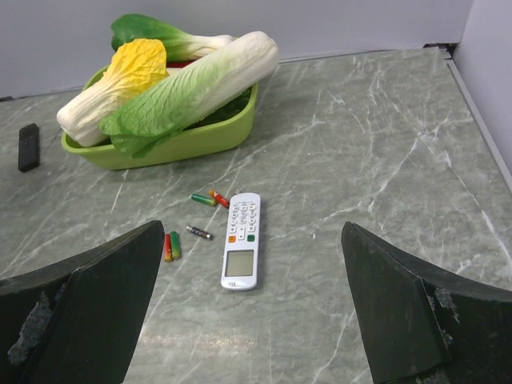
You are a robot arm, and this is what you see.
Q: After a quarter turn clockwise of the image, which of the black remote control at (29, 134) or the white remote at (238, 276) lies closer to the left edge?
A: the white remote
Q: Which way, right or left in the image, would the white remote at (238, 276) be shoved if the black remote control at (29, 134) were pushed straight into it?
A: right
Q: With sorted(objs, key=lambda o: -o.x), would the black remote control at (29, 134) appear after or before a detection at the image's centre column?
A: after
Q: If a depth map placed the black remote control at (29, 134) at the distance where the white remote at (238, 276) really is, would the mapped distance for the black remote control at (29, 134) be too high or too low?
A: too low
Q: Suppose a person claims the black remote control at (29, 134) is closer to the lens than the white remote at (238, 276). Is that person wrong or right?
A: wrong
